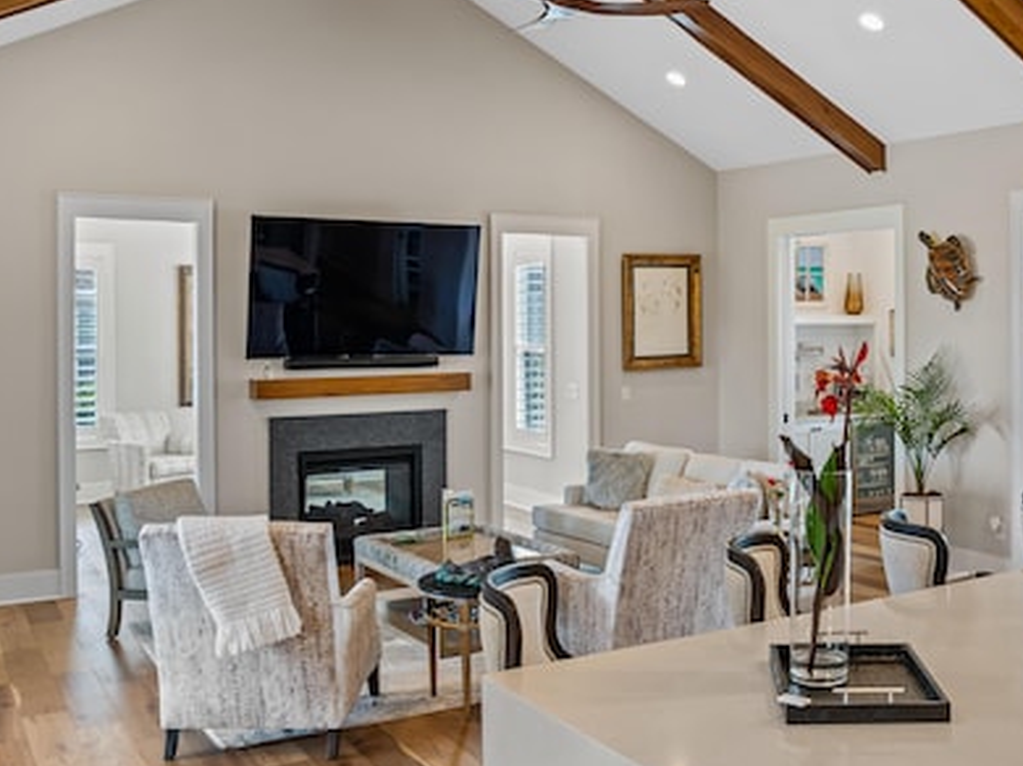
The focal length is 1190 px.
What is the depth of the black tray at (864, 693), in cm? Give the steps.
Edges: (774, 684), (937, 682)
Physical span ≈ 28.6 cm
Apparent span = √((937 - 774)² + (684 - 682)²) = 163 px
Depth = focal length × physical span / apparent span = 1190 × 28.6 / 163 = 208.8 cm
